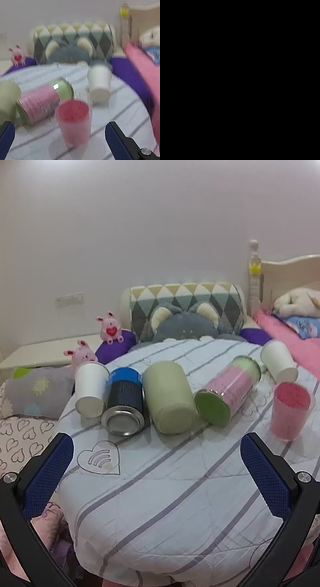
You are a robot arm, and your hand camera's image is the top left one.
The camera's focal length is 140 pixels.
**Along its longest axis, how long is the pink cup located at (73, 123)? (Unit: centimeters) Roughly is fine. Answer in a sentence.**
The overall length of the pink cup located at (73, 123) works out to 9 cm.

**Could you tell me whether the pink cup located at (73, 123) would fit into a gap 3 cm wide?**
Nope

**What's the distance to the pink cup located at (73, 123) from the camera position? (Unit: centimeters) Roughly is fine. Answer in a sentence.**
In this image, the depth of the pink cup located at (73, 123) is roughly 22 cm.

